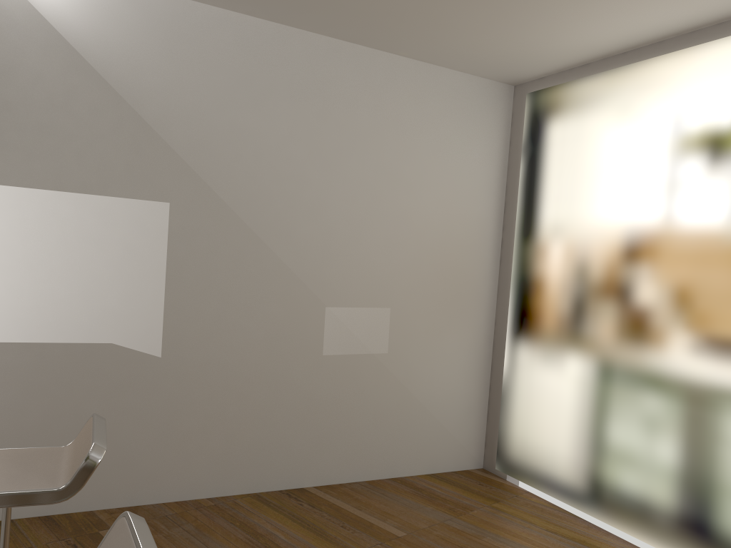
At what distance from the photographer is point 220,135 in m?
3.54

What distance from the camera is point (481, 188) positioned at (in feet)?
14.5

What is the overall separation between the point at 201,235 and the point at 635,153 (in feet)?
8.11

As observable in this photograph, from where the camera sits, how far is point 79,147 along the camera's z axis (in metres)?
3.20

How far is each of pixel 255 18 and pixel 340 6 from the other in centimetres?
55

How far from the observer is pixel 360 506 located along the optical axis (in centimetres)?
367

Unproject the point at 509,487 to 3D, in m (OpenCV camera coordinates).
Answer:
(0.95, 1.42, 4.19)

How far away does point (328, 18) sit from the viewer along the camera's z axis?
11.6 ft

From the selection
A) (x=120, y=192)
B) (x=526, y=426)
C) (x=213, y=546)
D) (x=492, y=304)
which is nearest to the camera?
(x=213, y=546)

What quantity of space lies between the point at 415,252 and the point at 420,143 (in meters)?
0.72

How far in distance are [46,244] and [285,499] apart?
191cm

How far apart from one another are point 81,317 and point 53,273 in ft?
0.85

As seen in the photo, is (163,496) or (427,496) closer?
(163,496)

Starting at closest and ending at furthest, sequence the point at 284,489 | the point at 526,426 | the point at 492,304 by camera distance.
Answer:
1. the point at 284,489
2. the point at 526,426
3. the point at 492,304

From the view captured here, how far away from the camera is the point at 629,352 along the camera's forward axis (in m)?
3.51

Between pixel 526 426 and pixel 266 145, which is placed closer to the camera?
pixel 266 145

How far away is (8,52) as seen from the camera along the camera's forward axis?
9.96 ft

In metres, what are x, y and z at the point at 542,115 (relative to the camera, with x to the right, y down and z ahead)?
(1.18, -1.06, 4.23)

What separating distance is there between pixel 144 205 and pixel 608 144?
8.72ft

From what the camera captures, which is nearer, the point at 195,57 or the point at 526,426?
the point at 195,57

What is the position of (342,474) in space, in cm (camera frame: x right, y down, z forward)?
(-15, 127, 402)

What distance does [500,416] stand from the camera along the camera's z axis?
4407 mm

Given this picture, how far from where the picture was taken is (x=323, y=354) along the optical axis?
3909 mm
